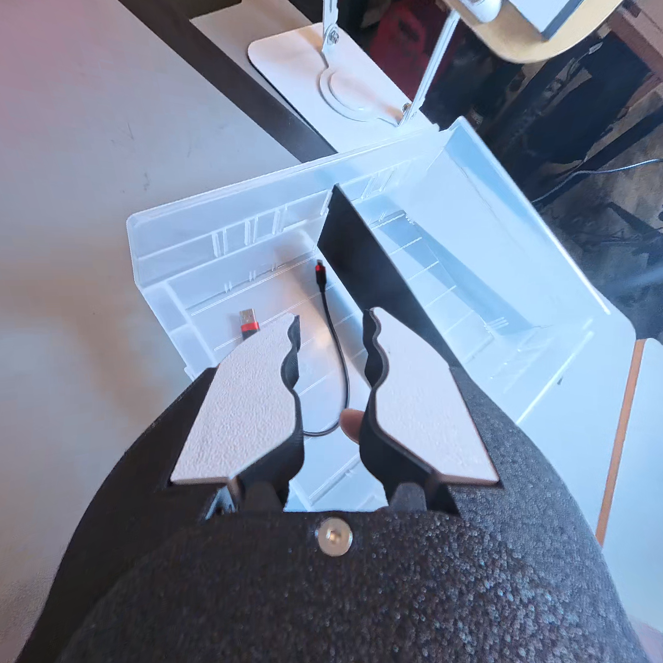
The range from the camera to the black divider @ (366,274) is 238 millimetres.
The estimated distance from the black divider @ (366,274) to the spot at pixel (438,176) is 143 millimetres.
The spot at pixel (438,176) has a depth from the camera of 289 millimetres.
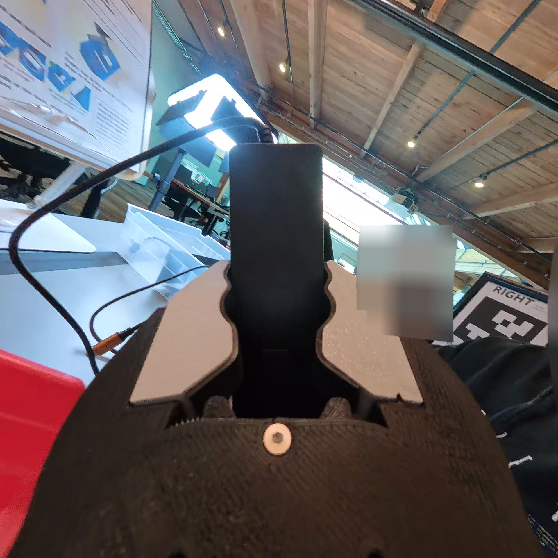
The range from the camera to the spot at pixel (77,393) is 113 millimetres.
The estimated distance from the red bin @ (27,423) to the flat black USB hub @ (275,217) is 151 millimetres.
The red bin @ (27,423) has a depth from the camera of 110 millimetres.
